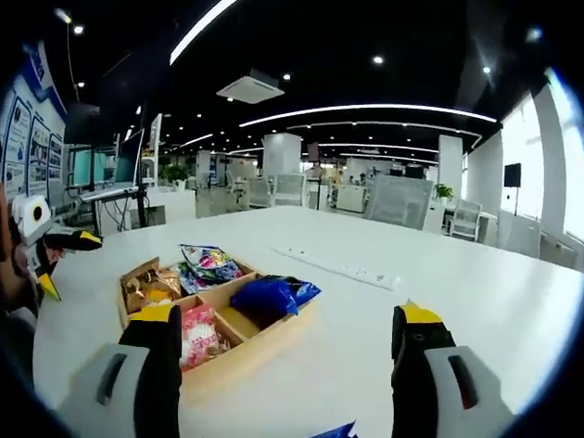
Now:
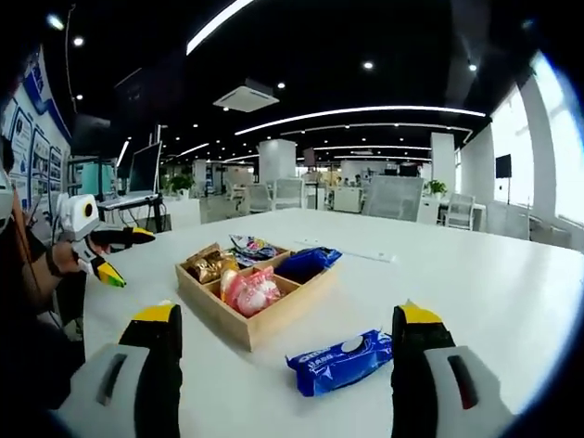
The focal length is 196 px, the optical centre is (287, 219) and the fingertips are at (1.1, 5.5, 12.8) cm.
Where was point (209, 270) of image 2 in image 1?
[138, 295]
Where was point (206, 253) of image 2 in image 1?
[140, 272]
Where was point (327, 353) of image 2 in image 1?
out of view
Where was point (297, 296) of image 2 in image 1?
[245, 351]
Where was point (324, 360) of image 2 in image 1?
out of view
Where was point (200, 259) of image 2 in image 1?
[133, 278]
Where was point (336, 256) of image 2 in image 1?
[313, 293]
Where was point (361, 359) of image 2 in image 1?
out of view
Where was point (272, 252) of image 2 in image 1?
[233, 273]
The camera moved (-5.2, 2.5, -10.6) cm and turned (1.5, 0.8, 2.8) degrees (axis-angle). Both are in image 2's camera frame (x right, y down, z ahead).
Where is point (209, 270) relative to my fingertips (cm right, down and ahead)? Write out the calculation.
In image 1: (138, 295)
Lens distortion: too large to triangulate
Depth by eye ≈ 26.4 cm
Right of the camera ≈ -11.5 cm
Down from the camera ≈ 7.5 cm
From the fingertips = (right, down, depth) − fingertips = (-11.5, 7.5, 26.4) − (1.1, 5.5, 12.8) = (-12.6, 2.0, 13.6) cm
Would closing now pinch that exact spot? no
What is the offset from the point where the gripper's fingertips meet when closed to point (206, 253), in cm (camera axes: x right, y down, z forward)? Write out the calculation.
In image 1: (140, 272)
Lens distortion: too large to triangulate
Depth by eye ≈ 29.4 cm
Right of the camera ≈ -13.2 cm
Down from the camera ≈ 5.5 cm
From the fingertips = (right, down, depth) − fingertips = (-13.2, 5.5, 29.4) − (1.1, 5.5, 12.8) = (-14.3, 0.0, 16.6) cm
Would closing now pinch that exact spot? no
